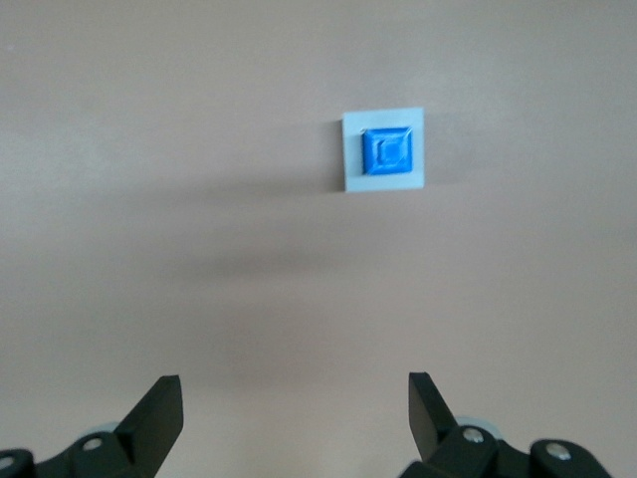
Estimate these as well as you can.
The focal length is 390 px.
Input: In the image from the wrist camera, what shift lines the gripper up on the small bright blue plastic block near (388, 144)? Reply in plain English.
Output: That's 3.2 inches to the right and 4.8 inches up.
Input: find the forward offset of the small bright blue plastic block near (388, 144) from the fingertips along the gripper's axis
Reply in plain English.
Output: Looks like 11.3 inches.
